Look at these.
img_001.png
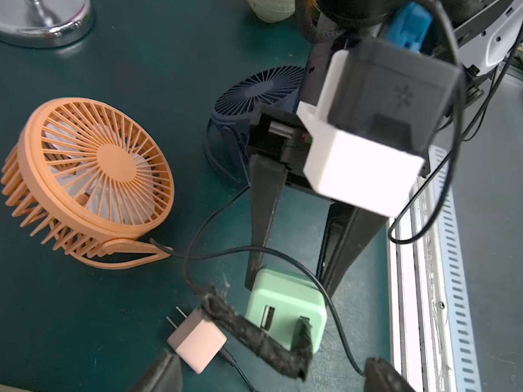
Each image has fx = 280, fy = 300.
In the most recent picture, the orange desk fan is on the left.
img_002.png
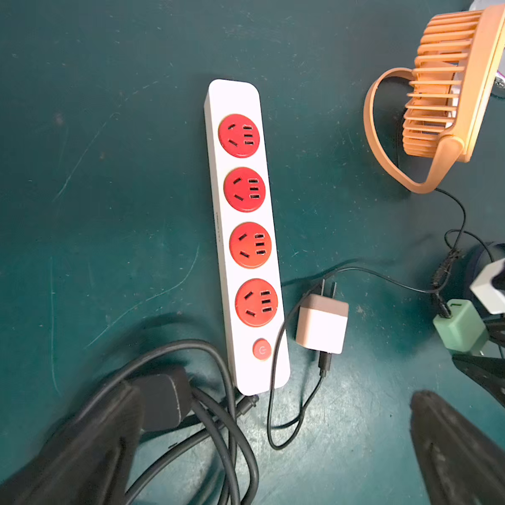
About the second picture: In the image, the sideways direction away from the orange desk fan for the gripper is left.
